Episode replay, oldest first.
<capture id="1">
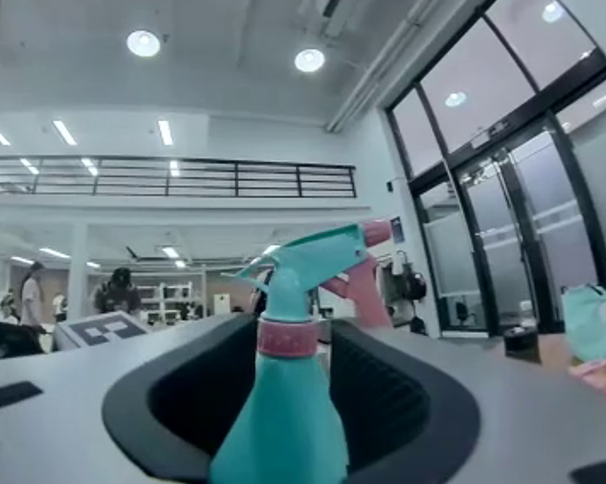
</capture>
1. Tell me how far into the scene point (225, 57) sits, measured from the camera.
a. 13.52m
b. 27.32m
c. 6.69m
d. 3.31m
d
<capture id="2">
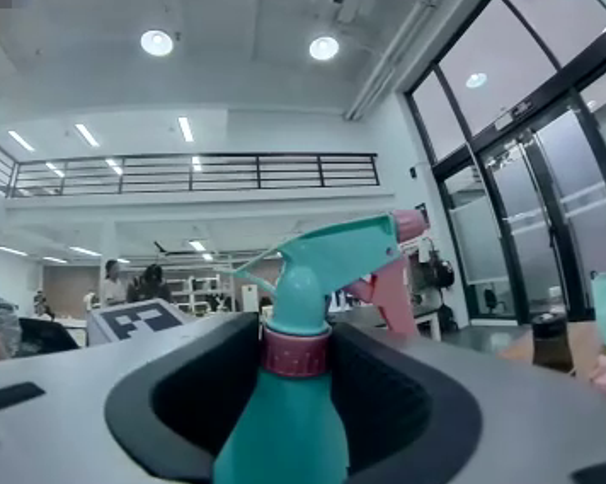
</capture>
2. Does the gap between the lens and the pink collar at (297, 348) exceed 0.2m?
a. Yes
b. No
b
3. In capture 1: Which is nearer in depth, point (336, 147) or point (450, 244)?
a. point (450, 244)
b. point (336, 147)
a
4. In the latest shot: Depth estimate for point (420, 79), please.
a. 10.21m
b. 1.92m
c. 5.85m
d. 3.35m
d
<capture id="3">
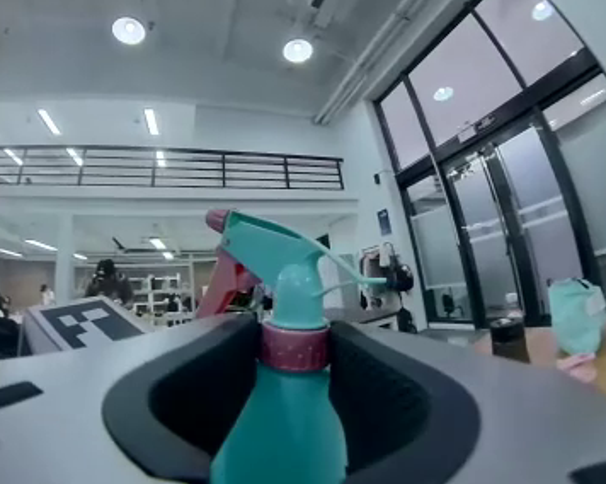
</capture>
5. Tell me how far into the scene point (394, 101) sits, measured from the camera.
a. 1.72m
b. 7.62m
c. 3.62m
c
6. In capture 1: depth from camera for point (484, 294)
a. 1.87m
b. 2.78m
b
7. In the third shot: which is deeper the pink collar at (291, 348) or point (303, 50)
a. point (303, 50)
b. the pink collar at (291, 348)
a
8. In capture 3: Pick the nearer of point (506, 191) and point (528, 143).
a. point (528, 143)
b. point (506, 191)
a
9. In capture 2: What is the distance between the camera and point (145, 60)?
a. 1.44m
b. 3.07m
b
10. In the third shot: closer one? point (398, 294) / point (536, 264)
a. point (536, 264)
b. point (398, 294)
a
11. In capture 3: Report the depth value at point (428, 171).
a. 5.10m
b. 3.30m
b
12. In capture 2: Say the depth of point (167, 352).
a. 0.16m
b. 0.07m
b
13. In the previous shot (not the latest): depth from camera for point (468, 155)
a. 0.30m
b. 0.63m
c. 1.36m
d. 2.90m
d
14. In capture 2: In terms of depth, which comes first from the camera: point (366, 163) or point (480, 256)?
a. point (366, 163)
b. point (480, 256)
b
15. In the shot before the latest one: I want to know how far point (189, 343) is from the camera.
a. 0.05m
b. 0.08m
b
